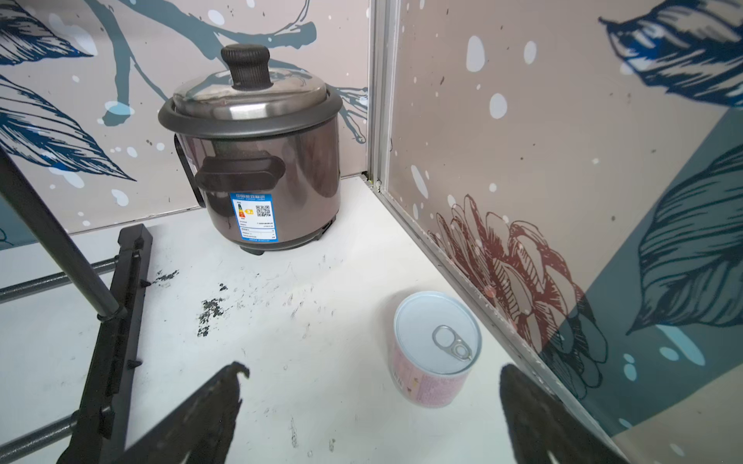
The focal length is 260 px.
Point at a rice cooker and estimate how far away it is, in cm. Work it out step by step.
Position in the image: (257, 172)
Edge pixels: (195, 182), (341, 106)
Apparent size = √((341 − 195)² + (182 − 106)²) = 165 px
True size ≈ 17.5 cm
Depth = focal length × true size / apparent size = 260 × 17.5 / 165 = 27.6 cm
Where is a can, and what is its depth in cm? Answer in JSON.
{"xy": [436, 345], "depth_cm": 21.8}
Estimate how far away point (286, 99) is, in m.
0.27
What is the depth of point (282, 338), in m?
0.28
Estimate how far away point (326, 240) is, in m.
0.40
